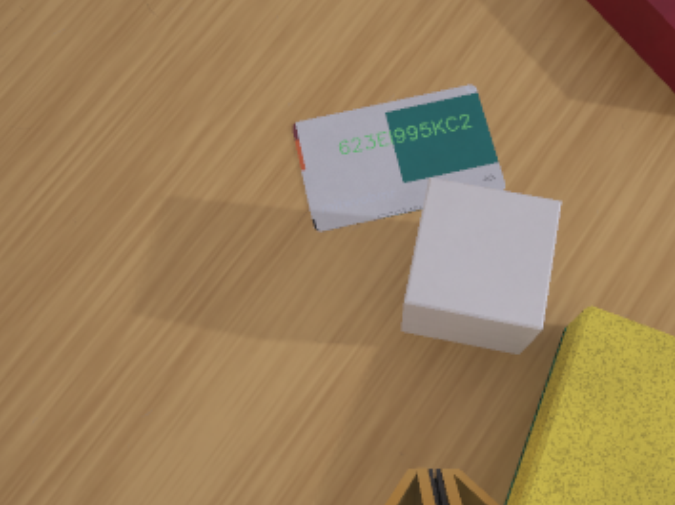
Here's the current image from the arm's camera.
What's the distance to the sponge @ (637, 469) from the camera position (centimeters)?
The sponge @ (637, 469) sits about 25.3 cm away.
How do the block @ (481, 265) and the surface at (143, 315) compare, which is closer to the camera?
It's the block @ (481, 265).
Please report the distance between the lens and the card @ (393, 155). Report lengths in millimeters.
333 mm from the camera.
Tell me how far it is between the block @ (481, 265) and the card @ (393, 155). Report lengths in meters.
About 0.088 m apart.
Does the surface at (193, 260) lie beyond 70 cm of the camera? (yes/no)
No
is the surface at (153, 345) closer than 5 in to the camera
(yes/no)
No
